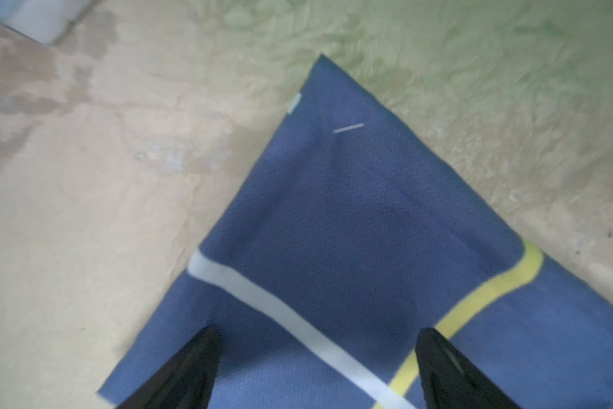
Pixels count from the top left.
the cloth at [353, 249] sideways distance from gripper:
0.6 in to the right.
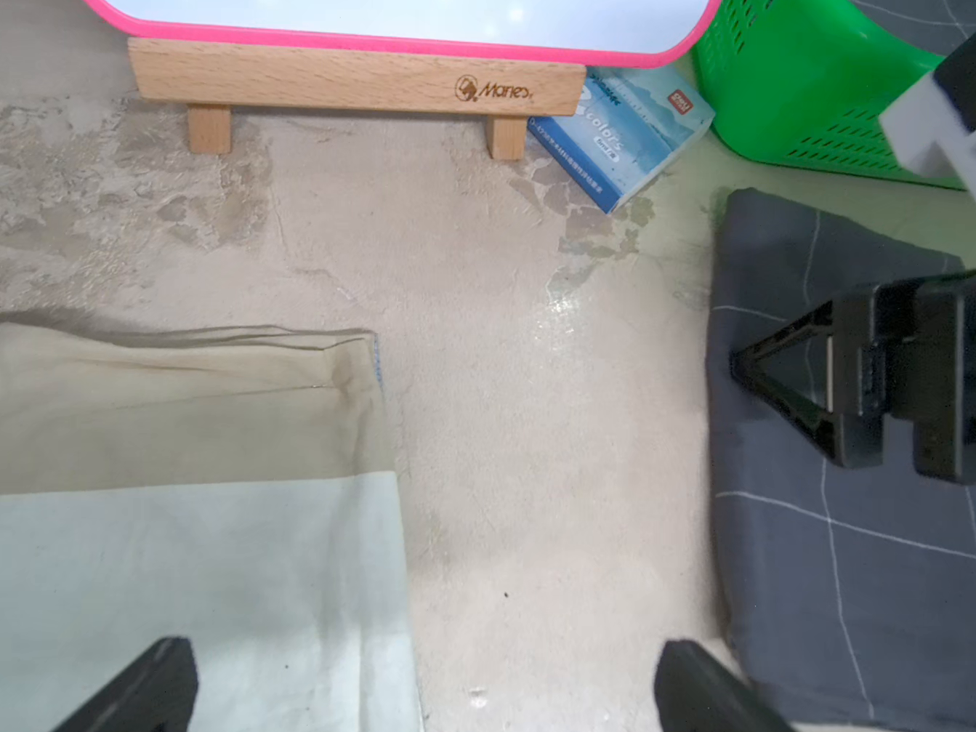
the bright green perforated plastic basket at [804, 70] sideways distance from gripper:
7.2 in to the right.
